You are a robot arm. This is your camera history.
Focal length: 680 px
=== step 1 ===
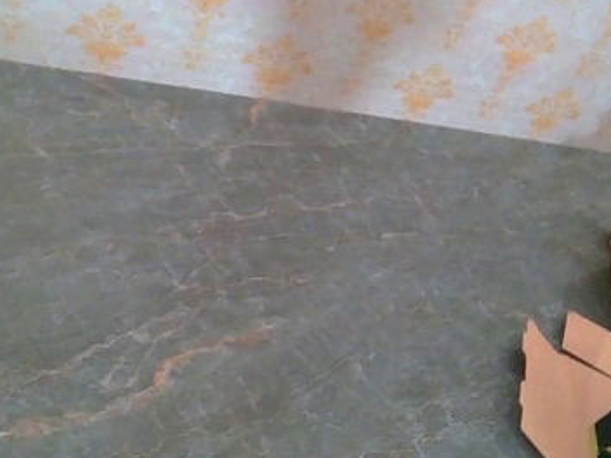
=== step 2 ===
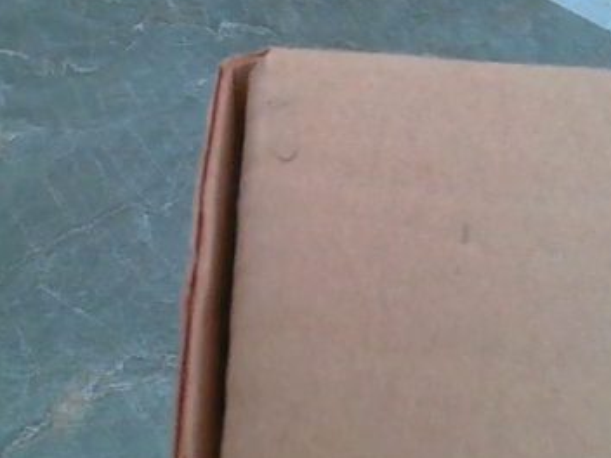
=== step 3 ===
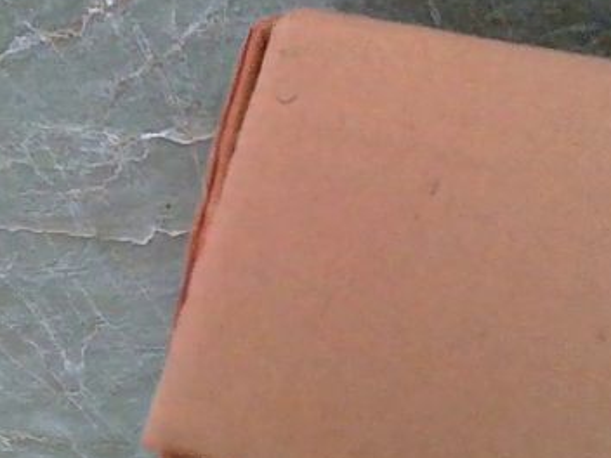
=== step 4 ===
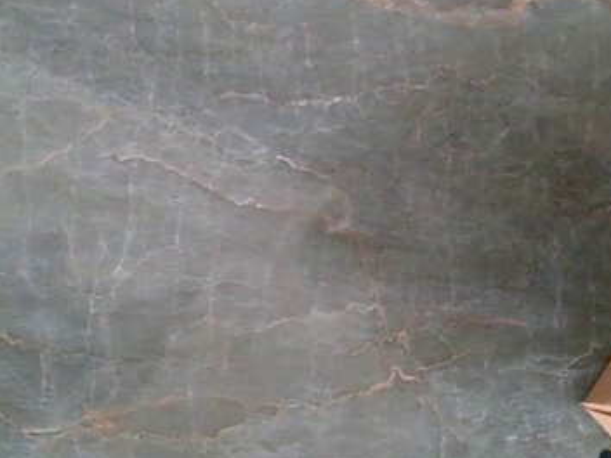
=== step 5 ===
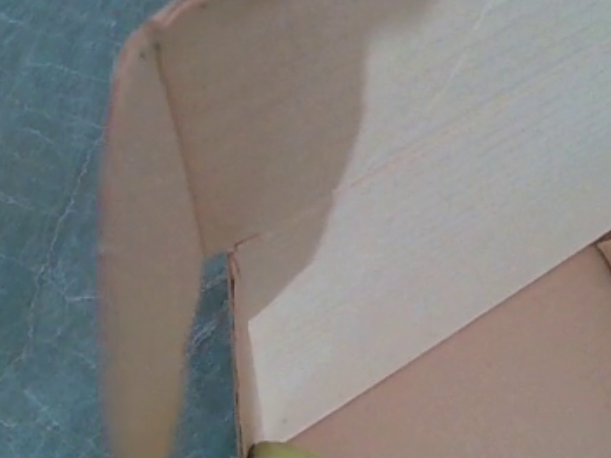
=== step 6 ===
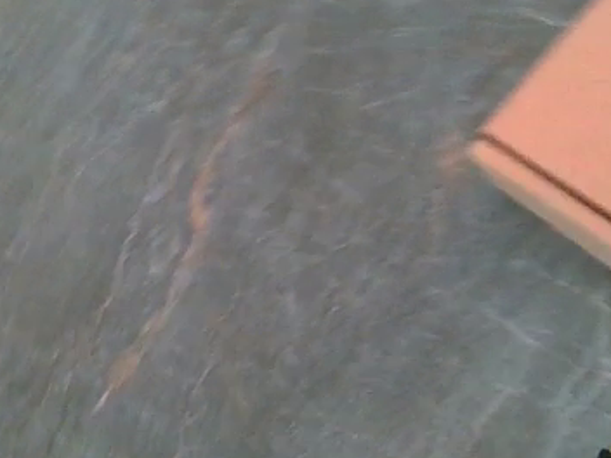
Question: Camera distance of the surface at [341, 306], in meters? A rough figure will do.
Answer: Roughly 0.26 metres.

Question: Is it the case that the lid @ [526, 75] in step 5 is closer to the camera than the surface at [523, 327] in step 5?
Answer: Yes.

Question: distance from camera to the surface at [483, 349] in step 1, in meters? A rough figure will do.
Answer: Roughly 0.49 metres.

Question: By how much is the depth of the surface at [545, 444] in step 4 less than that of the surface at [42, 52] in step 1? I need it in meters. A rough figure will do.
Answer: 0.20 metres.

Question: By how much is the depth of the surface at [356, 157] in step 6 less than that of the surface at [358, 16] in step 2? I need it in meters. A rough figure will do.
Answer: 0.15 metres.

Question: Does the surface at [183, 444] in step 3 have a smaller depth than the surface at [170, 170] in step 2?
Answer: Yes.

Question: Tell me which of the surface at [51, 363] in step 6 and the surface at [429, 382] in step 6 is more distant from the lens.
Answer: The surface at [51, 363] in step 6.

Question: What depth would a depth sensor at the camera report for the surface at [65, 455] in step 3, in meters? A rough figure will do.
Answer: Roughly 0.20 metres.

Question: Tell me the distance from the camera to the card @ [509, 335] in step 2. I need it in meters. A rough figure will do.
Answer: Roughly 0.05 metres.

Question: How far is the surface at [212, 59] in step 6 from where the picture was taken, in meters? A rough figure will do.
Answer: Roughly 0.33 metres.

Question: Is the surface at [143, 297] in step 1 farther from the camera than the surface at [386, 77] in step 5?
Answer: Yes.

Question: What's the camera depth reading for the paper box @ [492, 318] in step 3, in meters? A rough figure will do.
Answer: Roughly 0.05 metres.

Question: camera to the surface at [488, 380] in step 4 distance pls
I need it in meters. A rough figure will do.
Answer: Roughly 0.31 metres.

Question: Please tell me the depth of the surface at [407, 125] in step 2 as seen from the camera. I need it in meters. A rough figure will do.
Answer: Roughly 0.05 metres.

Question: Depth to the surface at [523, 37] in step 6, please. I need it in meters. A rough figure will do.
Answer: Roughly 0.26 metres.

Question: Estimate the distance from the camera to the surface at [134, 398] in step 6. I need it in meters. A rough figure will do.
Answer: Roughly 0.29 metres.

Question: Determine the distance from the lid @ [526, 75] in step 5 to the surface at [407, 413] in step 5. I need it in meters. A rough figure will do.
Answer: Roughly 0.14 metres.

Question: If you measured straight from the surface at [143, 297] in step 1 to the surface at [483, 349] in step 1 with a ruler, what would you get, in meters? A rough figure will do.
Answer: Roughly 0.24 metres.

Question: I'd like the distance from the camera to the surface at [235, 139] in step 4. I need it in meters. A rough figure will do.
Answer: Roughly 0.27 metres.

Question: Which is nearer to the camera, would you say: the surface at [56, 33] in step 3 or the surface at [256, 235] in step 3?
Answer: The surface at [256, 235] in step 3.

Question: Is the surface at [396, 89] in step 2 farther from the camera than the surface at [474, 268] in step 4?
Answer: No.

